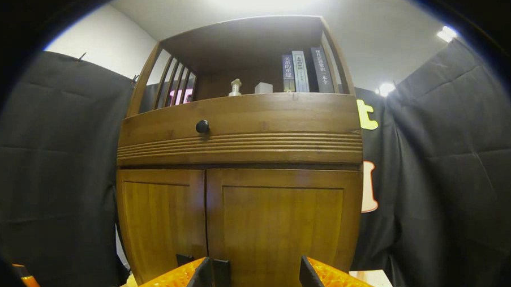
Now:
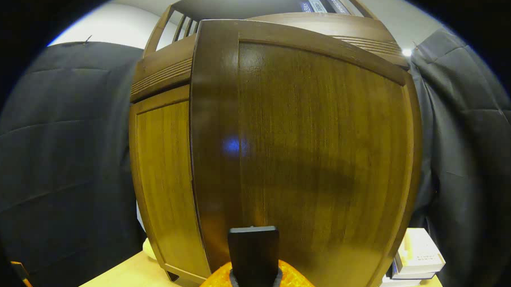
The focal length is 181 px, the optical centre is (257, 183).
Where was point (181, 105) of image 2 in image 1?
[163, 187]
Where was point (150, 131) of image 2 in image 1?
[138, 198]
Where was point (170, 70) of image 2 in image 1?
[153, 147]
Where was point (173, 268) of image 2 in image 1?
out of view
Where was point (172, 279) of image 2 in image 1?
out of view
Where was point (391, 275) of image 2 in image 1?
out of view
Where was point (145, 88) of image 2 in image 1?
[132, 157]
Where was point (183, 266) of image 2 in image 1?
out of view
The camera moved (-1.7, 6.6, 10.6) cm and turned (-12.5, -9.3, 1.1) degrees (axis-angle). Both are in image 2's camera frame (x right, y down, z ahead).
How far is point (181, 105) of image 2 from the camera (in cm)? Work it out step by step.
Same point in image 1: (163, 187)
Lens distortion: too large to triangulate
Estimated depth ≈ 23.0 cm
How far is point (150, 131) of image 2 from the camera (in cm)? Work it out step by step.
Same point in image 1: (138, 198)
Lens distortion: too large to triangulate
Estimated depth ≈ 26.1 cm
